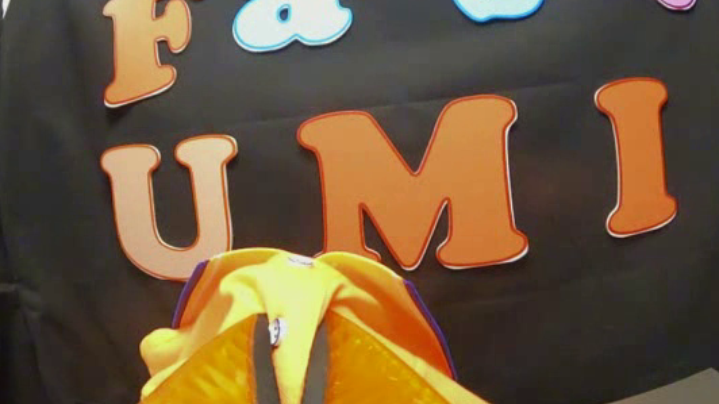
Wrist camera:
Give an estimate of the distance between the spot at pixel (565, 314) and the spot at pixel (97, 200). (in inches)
Roughly 38.1 in
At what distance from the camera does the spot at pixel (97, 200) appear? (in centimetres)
Roughly 84.3 cm
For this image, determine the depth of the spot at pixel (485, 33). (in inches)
Roughly 28.4 in
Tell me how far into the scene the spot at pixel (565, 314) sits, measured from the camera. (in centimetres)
Roughly 71.5 cm
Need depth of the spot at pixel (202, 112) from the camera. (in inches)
Roughly 31.5 in
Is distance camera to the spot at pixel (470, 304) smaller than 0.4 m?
No
